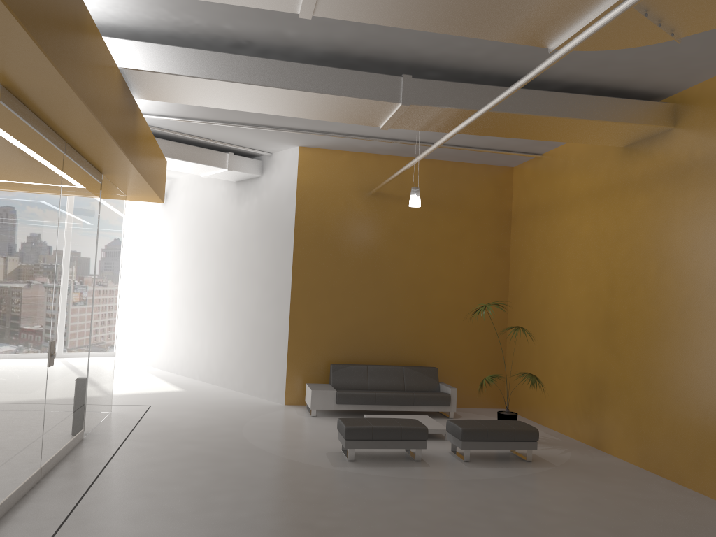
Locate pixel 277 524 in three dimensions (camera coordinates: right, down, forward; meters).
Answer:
(-0.66, 2.11, 5.11)

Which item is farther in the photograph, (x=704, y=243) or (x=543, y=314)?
(x=543, y=314)

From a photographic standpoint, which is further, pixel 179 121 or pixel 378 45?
pixel 179 121

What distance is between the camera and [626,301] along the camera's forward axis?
804 cm

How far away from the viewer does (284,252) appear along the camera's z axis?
432 inches

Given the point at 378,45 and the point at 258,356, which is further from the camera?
the point at 258,356

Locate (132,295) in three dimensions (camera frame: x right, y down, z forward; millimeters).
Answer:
(-5848, 698, 16080)

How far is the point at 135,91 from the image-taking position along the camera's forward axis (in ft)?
22.5

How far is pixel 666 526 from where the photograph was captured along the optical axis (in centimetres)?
552

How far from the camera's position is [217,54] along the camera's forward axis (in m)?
6.33

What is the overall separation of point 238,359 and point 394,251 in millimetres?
3682

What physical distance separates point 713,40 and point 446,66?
259cm

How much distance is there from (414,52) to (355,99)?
78 cm

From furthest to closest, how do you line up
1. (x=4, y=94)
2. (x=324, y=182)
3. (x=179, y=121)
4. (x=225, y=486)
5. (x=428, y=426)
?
(x=324, y=182)
(x=179, y=121)
(x=428, y=426)
(x=225, y=486)
(x=4, y=94)

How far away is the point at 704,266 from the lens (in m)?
6.74

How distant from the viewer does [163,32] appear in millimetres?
6337

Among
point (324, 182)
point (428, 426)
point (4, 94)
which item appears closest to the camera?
point (4, 94)

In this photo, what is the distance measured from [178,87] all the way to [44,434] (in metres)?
3.77

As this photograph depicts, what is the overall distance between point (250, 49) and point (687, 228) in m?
5.26

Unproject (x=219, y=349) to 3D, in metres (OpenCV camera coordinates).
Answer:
(-2.79, 1.64, 12.48)

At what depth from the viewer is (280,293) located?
11.0m

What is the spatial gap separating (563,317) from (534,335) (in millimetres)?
967

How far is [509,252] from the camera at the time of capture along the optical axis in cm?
1156
